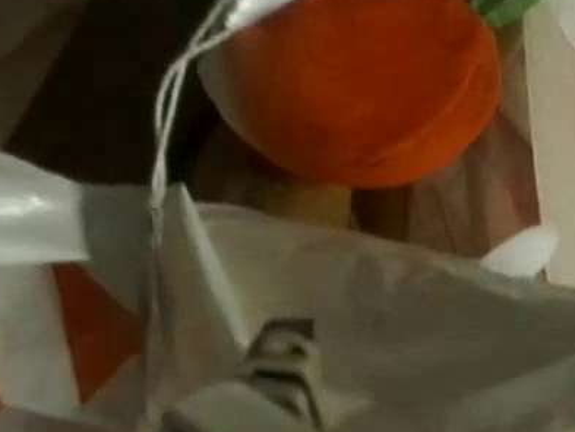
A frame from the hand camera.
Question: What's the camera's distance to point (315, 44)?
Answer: 26.6 cm

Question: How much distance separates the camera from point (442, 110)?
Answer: 26.5 cm

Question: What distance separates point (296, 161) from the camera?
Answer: 27.5 cm

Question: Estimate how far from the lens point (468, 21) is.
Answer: 26.9 cm

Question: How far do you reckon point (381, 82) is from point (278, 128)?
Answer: 2.9 cm

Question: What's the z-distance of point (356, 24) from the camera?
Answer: 26.5 cm

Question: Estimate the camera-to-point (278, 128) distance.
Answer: 27.3 cm

